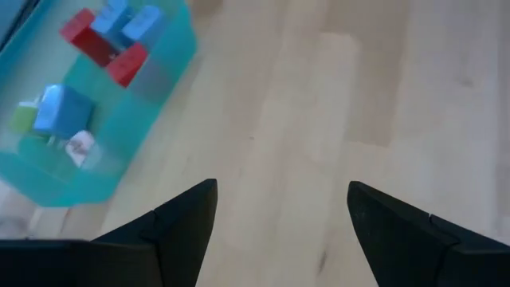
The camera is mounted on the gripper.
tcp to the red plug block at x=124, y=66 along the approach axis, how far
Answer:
Around 0.190 m.
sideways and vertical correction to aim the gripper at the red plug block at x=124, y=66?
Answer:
0.153 m to the left; 0.042 m up.
